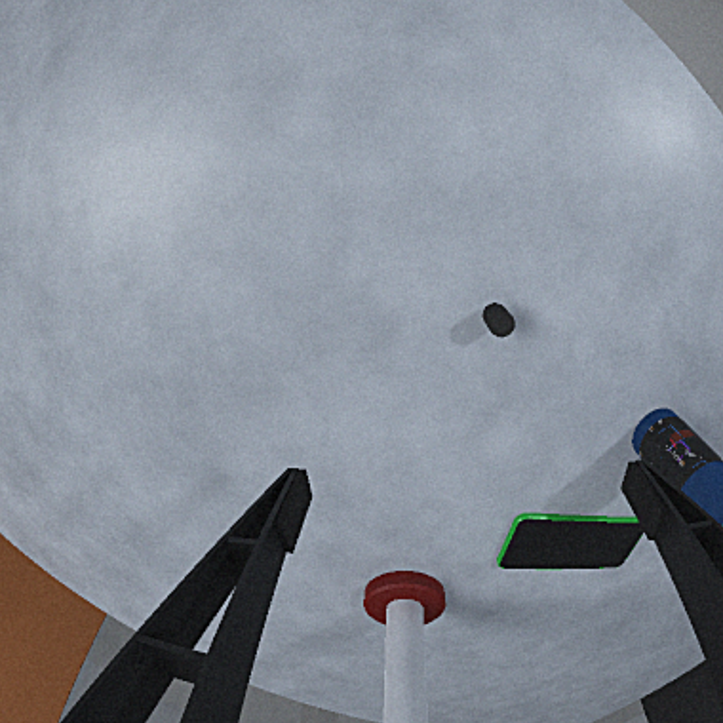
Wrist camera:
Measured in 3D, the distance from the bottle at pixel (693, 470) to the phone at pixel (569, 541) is 0.164 meters.
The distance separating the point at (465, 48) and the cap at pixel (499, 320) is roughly 0.186 meters.
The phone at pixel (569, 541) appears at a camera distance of 0.327 meters.
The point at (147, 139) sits 0.239 meters from the camera.
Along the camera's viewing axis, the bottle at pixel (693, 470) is 0.203 meters out.
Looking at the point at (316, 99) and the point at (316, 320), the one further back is the point at (316, 320).
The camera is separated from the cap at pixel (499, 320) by 0.241 meters.
